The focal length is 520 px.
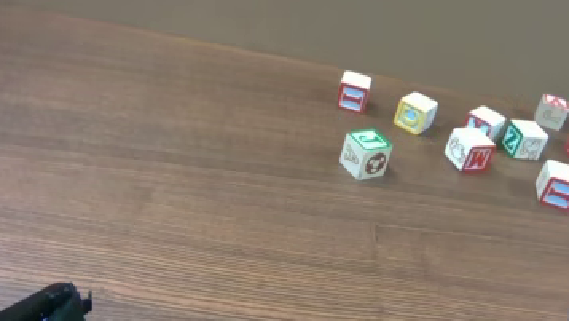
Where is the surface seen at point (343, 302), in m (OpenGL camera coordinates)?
(0.037, -0.088, -0.324)

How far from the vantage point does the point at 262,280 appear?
0.330m

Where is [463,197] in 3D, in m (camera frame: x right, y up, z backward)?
(0.155, -0.032, -0.436)

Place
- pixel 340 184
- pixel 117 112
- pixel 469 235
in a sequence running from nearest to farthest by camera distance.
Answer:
pixel 469 235 → pixel 340 184 → pixel 117 112

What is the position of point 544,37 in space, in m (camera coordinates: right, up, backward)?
(0.310, 0.146, -0.580)

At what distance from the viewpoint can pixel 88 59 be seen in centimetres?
52.8

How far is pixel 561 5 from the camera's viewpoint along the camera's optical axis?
55.7 cm

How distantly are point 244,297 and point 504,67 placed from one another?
455 mm

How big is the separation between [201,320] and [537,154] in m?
0.376

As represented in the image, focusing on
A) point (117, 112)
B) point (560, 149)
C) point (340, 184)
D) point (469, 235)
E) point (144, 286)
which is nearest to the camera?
point (144, 286)

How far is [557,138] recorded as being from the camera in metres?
0.561

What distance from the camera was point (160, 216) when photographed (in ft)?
1.189

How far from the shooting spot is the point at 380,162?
0.431 metres

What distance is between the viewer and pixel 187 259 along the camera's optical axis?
1.099 feet

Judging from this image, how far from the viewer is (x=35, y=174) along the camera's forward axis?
379mm

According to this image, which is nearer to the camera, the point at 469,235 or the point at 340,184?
the point at 469,235

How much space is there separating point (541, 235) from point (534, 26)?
0.288 metres

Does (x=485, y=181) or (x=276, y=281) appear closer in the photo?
(x=276, y=281)

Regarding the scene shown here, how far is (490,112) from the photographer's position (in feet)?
1.687

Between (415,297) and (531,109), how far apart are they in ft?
1.269

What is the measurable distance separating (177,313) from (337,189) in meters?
0.167

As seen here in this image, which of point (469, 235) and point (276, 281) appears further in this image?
point (469, 235)

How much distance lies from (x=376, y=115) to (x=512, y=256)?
20.7 centimetres
